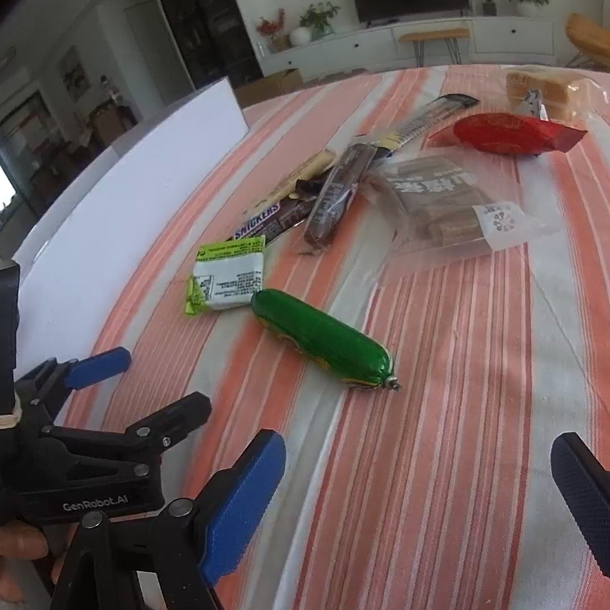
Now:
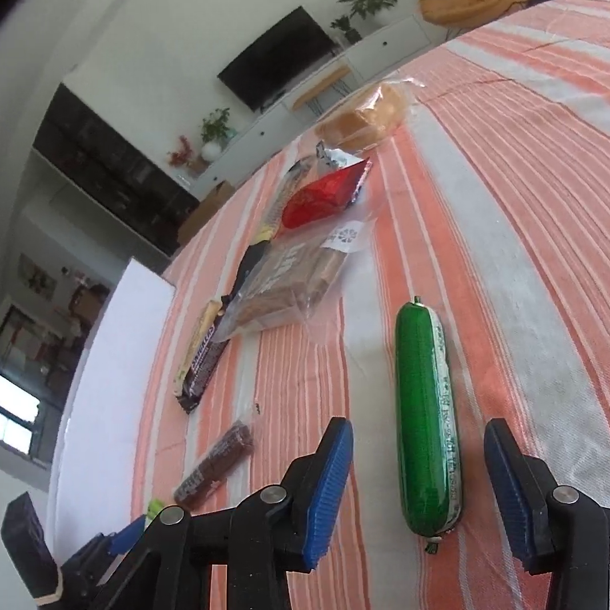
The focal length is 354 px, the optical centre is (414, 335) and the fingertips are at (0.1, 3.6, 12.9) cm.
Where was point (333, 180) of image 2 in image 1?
[545, 126]
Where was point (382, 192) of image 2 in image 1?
[566, 167]
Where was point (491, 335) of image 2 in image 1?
out of view
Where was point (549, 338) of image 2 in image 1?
out of view
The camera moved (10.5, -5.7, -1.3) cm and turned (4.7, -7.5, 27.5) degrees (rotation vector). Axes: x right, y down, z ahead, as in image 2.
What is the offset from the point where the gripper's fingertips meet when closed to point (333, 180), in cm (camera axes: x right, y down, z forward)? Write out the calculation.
Match in image 1: (545, 126)
Lens distortion: too large to triangulate
Estimated depth ≈ 23.0 cm
Right of the camera ≈ -5.8 cm
Down from the camera ≈ -11.0 cm
Offset = (right, down, depth) - fingertips = (-5.8, -11.0, 23.0) - (0.1, 3.6, 12.9) = (-5.9, -14.6, 10.1) cm
Between the fingers? no
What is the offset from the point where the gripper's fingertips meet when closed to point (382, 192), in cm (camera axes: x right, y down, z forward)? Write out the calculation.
Match in image 1: (566, 167)
Lens distortion: too large to triangulate
Estimated depth ≈ 25.3 cm
Right of the camera ≈ -2.5 cm
Down from the camera ≈ -10.8 cm
Offset = (right, down, depth) - fingertips = (-2.5, -10.8, 25.3) - (0.1, 3.6, 12.9) = (-2.6, -14.4, 12.4) cm
Between the fingers? no
